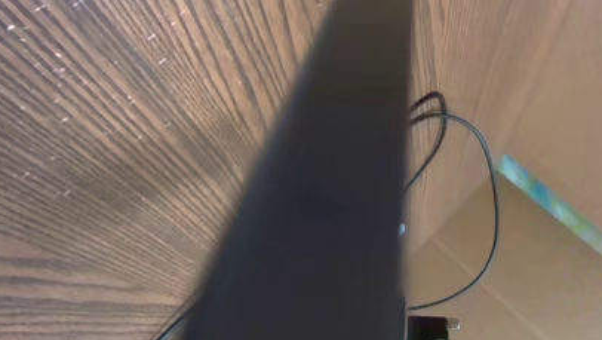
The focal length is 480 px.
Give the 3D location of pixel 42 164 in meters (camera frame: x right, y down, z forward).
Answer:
(-0.099, -0.002, 0.201)

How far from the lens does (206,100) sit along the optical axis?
0.793ft

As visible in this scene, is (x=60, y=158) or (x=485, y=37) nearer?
(x=60, y=158)

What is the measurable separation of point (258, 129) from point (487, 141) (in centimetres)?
55.9

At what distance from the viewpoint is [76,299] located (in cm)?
27.3

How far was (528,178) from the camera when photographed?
3.112 ft

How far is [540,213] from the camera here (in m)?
0.976

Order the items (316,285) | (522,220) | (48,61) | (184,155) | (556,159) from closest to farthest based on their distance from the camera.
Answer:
(316,285)
(48,61)
(184,155)
(556,159)
(522,220)

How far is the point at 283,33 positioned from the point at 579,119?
0.629 metres

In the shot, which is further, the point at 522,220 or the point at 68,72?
the point at 522,220

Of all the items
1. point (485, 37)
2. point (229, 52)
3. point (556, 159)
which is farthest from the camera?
point (556, 159)

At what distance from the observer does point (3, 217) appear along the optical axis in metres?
0.205

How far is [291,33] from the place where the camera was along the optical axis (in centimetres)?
25.2

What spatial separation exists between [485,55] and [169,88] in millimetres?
357

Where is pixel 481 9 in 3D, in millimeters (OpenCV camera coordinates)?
(149, -132, 391)

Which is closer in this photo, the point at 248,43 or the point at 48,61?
the point at 48,61

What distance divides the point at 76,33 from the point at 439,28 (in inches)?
10.52

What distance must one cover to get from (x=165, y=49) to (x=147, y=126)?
38mm

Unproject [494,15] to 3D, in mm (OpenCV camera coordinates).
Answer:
(173, -138, 421)

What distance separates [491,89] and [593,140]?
28.0 cm

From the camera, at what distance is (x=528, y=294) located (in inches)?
35.84

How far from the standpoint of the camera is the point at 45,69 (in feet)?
0.582

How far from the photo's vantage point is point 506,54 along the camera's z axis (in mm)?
514
